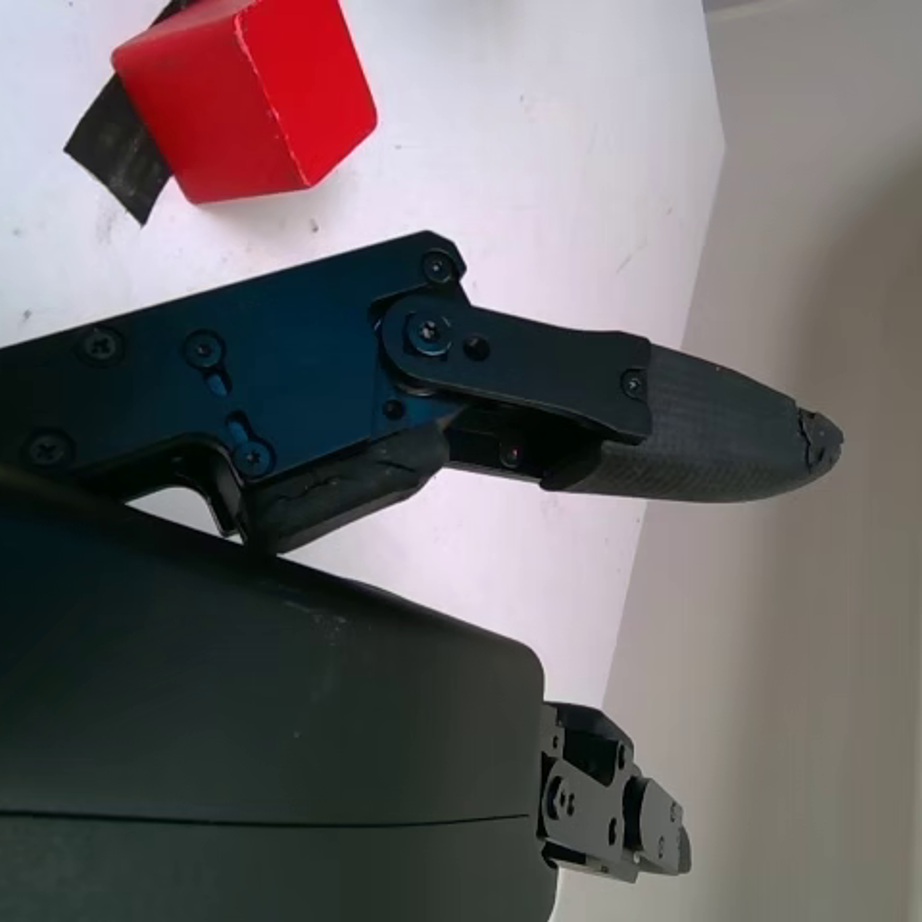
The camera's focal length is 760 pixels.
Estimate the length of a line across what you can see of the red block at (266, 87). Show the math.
Actual span ~ 6.6 cm
Edge pixels: (157, 143), (352, 45)
Apparent span = sqrt((352 - 157)**2 + (143 - 45)**2) = 218 px
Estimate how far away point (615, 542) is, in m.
0.722
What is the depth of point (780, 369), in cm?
102.8
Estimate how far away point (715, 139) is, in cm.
91.6
